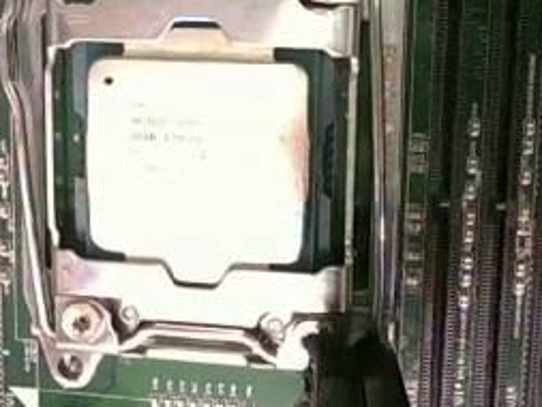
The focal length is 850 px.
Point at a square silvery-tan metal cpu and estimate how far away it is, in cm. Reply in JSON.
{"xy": [200, 163], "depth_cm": 15.8}
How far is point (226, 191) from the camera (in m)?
0.159
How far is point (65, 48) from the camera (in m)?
0.160
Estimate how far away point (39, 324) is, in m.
0.172
